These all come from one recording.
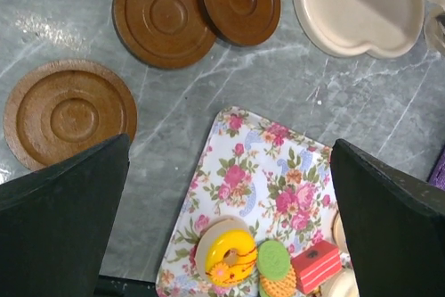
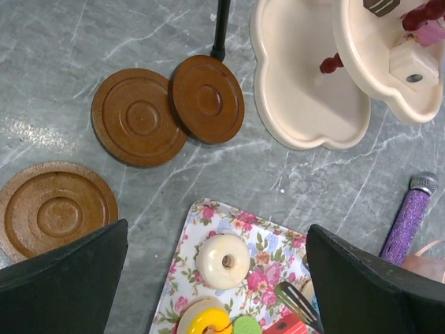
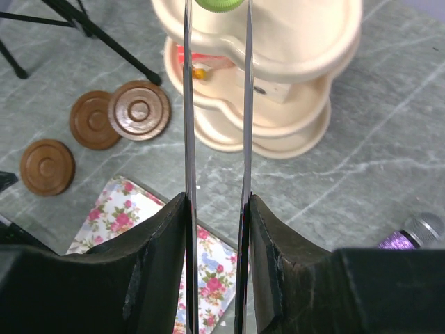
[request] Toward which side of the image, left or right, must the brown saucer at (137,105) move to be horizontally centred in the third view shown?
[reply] right
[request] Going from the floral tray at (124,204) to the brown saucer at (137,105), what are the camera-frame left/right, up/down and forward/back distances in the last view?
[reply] 1.1 in to the right; 7.1 in up; 0.4 in back
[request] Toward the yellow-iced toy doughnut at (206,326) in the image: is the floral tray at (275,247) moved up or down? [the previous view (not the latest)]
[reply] down
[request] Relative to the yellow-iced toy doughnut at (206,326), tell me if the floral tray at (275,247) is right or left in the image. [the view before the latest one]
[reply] right
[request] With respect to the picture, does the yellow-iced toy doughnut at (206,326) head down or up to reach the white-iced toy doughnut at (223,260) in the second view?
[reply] up
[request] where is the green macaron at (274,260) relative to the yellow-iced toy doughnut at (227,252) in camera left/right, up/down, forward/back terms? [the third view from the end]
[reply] 2.1 in to the right; 0.7 in down; 0.8 in forward
